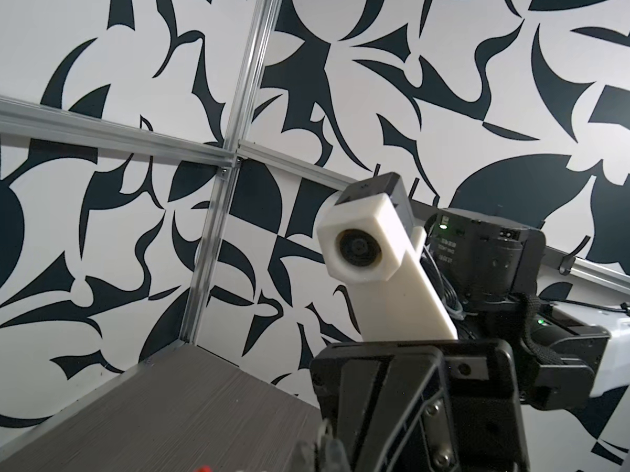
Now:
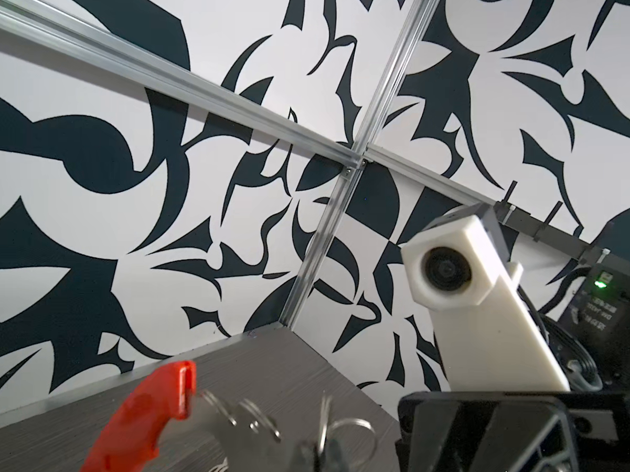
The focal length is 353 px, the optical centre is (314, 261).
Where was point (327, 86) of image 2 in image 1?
[180, 86]
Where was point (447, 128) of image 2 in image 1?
[313, 118]
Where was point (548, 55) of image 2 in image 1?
[389, 43]
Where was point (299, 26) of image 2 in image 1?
[131, 25]
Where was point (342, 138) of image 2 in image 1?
[210, 138]
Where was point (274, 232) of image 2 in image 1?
[151, 250]
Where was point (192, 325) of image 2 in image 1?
[70, 374]
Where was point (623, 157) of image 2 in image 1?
[460, 132]
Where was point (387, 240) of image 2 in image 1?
[276, 234]
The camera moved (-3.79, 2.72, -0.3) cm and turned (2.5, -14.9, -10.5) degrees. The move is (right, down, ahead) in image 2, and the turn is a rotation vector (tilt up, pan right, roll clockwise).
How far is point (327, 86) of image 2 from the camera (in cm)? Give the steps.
Same point in image 1: (180, 86)
Lens distortion: small, but non-square pixels can throw off triangulation
Depth ≈ 63.8 cm
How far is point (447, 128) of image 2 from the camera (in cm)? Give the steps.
Same point in image 1: (313, 118)
Lens distortion: small, but non-square pixels can throw off triangulation
Depth ≈ 73.0 cm
